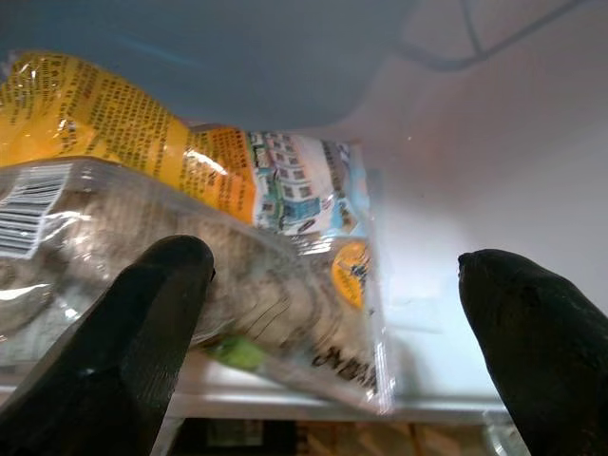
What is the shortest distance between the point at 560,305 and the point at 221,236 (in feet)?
0.332

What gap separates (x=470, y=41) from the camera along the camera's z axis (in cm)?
23.6

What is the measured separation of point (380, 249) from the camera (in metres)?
0.199

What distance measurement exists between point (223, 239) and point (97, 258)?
0.042m

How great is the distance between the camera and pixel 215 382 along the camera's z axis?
0.127 m

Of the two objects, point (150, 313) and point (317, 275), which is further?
point (317, 275)

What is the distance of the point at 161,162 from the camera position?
0.455ft

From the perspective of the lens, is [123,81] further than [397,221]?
No

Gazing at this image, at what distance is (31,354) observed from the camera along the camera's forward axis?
0.310ft

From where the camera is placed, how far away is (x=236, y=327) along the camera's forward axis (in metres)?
0.121

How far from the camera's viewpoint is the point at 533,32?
0.205 metres

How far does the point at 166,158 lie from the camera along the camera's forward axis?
0.141 meters

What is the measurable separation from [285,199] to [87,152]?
77 millimetres

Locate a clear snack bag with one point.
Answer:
(261, 302)

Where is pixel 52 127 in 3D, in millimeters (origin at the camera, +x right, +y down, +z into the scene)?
(-81, -31, 121)

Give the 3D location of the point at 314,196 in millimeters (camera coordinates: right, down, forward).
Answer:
(5, -13, 174)

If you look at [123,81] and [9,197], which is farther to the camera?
[123,81]

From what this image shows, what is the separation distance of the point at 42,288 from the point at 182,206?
1.91 inches
